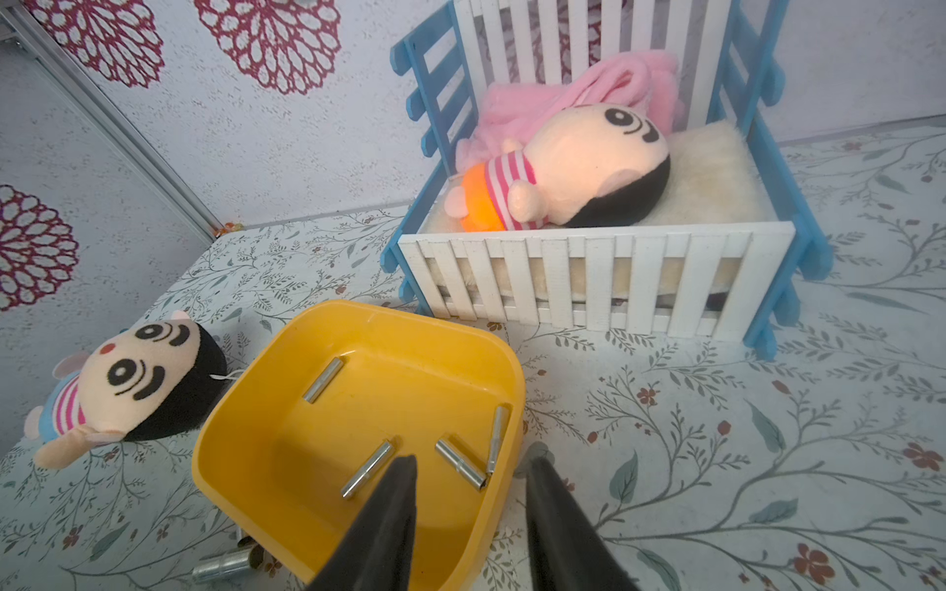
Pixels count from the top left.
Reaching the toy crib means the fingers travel 18.1 centimetres right, 1.9 centimetres up and 12.6 centimetres forward.
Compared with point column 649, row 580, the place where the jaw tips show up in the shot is higher.
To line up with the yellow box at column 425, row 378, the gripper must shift left.
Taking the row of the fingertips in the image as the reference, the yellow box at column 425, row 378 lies above it.
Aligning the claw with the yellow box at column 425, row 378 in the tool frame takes 4.2 centimetres left and 12.2 centimetres down.
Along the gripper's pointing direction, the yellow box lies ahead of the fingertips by 18.2 centimetres.
